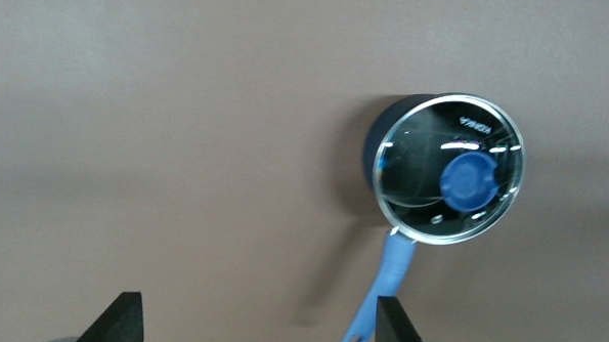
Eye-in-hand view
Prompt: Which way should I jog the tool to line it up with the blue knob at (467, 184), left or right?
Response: Right, no doubt.

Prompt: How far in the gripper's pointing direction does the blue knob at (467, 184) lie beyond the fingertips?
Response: The blue knob at (467, 184): 24.5 centimeters.

